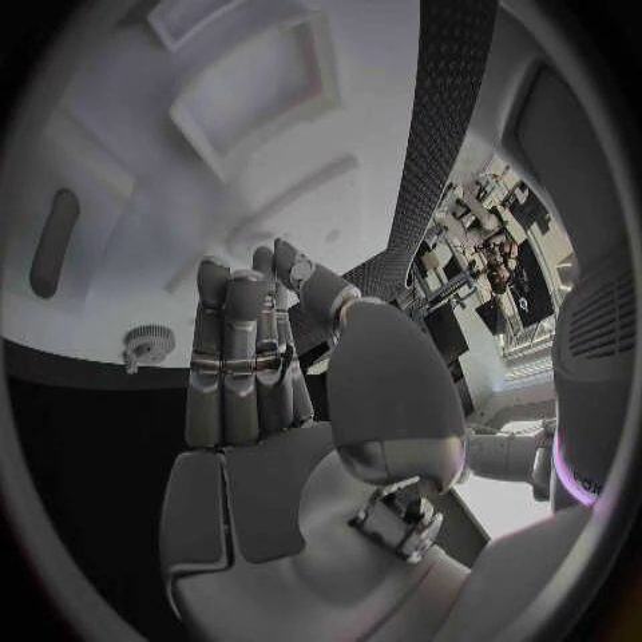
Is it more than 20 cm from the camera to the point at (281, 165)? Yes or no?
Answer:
no
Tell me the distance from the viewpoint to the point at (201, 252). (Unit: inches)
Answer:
5 in
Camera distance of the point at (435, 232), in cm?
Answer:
111 cm
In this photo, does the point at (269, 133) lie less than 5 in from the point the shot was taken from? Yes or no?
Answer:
yes
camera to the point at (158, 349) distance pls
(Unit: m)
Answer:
0.16 m
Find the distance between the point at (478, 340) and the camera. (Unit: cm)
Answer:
249 cm
